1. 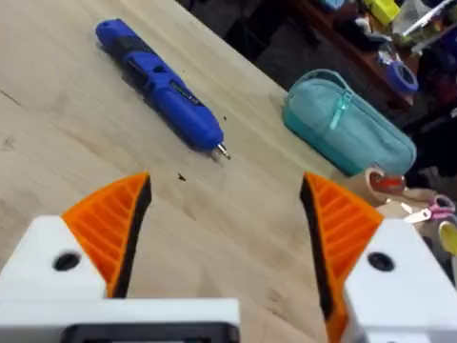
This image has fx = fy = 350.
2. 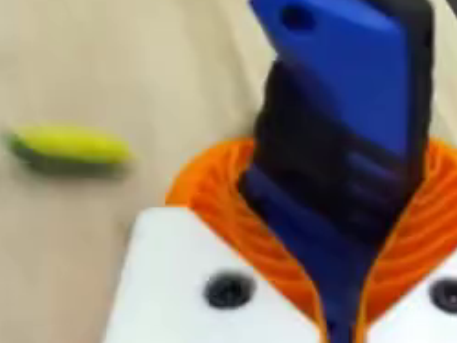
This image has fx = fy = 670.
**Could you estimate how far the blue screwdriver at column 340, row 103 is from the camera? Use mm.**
162

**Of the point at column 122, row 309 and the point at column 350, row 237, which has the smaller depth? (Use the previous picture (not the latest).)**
point at column 122, row 309

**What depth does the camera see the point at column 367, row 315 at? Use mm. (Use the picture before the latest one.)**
103

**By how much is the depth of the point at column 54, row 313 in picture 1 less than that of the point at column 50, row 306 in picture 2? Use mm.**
388

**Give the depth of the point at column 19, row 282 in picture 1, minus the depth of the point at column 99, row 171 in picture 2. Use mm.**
-437

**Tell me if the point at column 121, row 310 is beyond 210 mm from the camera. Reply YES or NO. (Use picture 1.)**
NO

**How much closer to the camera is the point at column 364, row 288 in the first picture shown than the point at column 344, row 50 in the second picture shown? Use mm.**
46

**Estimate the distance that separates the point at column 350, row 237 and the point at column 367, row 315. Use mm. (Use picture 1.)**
41

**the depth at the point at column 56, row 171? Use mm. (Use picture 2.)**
539

